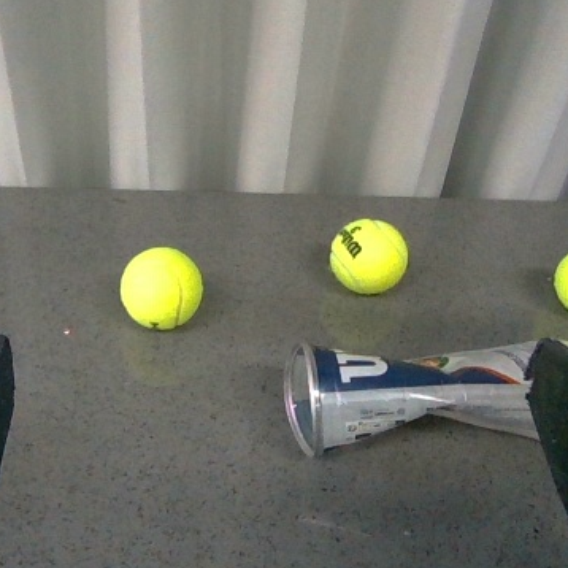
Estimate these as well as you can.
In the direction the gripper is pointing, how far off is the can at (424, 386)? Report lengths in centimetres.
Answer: ~20.5 cm.
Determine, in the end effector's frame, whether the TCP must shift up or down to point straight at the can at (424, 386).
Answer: Down.
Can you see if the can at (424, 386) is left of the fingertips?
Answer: No.
